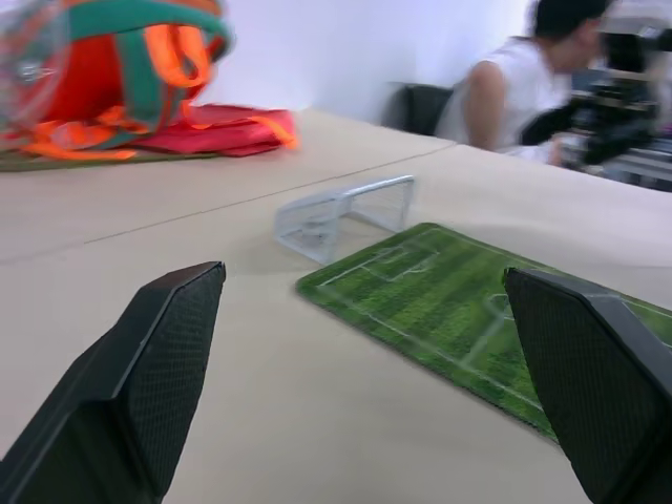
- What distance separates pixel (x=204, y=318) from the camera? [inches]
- 3.5 in.
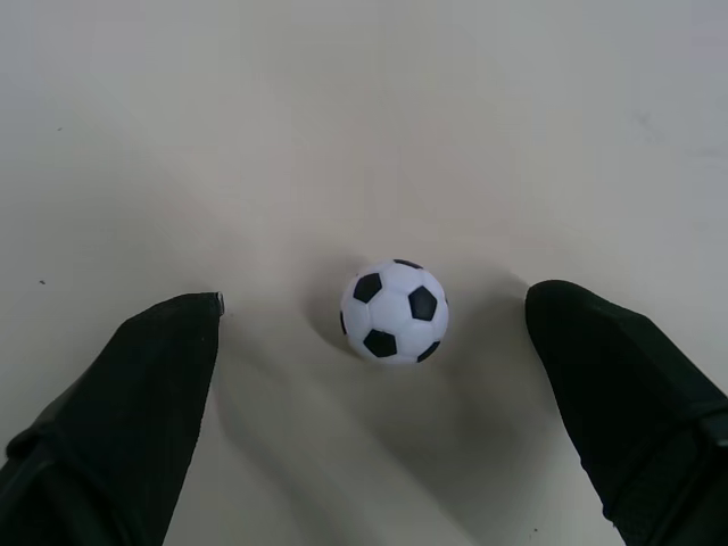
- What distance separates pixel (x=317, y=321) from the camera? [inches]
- 3.9 in.
